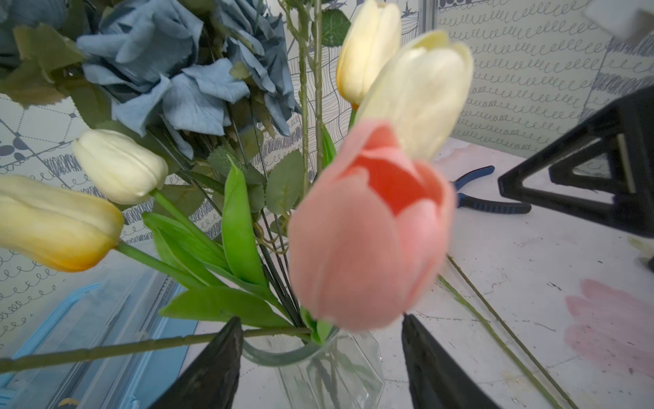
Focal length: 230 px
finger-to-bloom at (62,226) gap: 112 millimetres.
